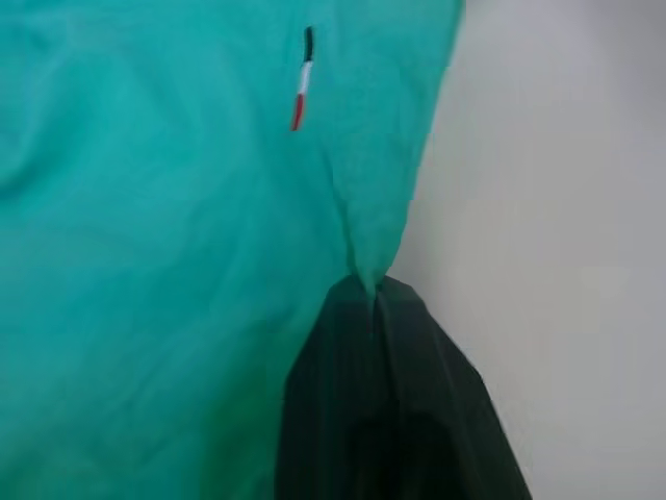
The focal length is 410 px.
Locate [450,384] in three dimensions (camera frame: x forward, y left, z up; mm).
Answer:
(63, -18, -20)

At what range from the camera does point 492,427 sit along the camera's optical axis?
0.06 m

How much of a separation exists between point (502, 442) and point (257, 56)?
127mm

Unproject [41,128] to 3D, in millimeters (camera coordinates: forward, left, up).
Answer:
(135, 96, 42)

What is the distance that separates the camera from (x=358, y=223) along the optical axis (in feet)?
0.32

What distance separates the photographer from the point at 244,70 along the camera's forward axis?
13.3cm

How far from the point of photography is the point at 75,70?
141 mm

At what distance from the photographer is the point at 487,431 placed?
61mm

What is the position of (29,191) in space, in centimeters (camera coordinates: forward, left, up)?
(13.2, 9.8, 2.0)

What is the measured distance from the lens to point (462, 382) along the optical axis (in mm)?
65

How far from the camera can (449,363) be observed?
0.220ft

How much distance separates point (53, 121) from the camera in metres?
0.14

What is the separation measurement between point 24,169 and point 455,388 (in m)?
0.14

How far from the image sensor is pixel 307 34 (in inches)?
5.02
